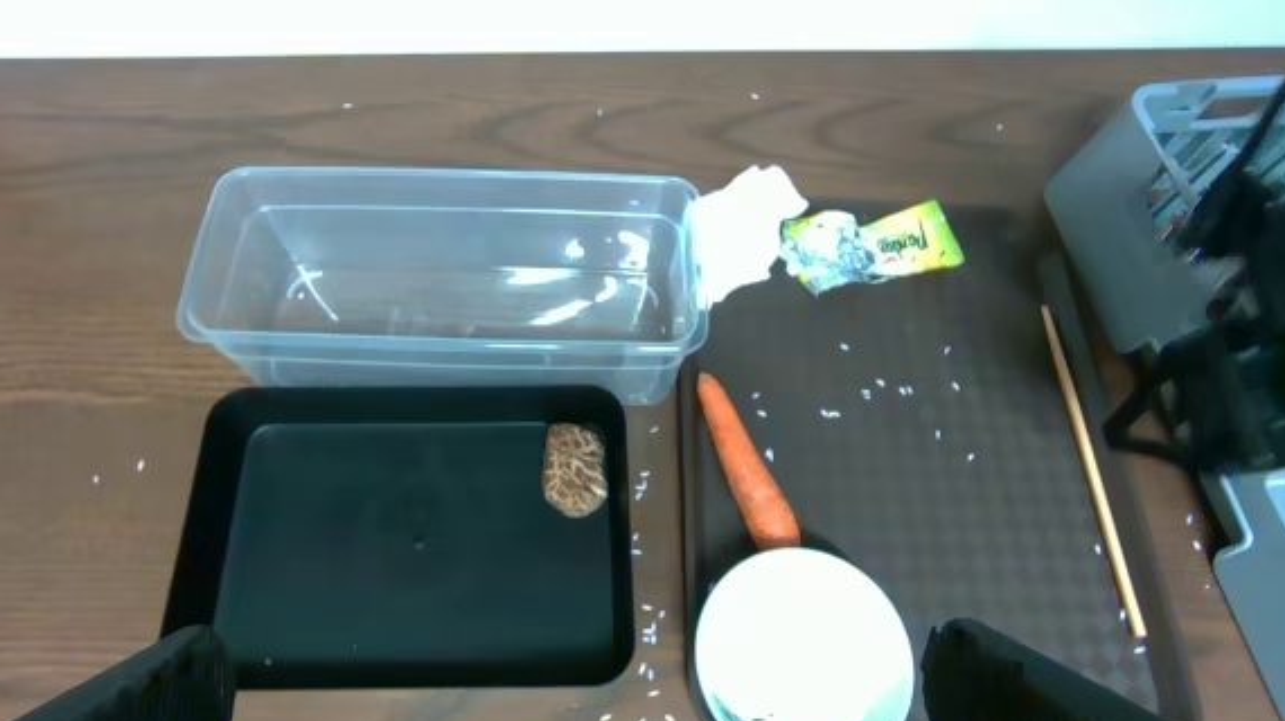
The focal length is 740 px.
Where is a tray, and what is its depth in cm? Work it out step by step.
Position in the image: (386, 568)
Edge pixels: (183, 538), (627, 538)
Apparent size = 627 − 183 = 444 px
Physical size ≈ 27.6 cm
Distance from the camera = focal length × physical size ÷ apparent size = 740 × 27.6 ÷ 444 = 46.0 cm
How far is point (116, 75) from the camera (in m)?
0.659
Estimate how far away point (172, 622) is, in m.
0.428
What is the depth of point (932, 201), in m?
0.601
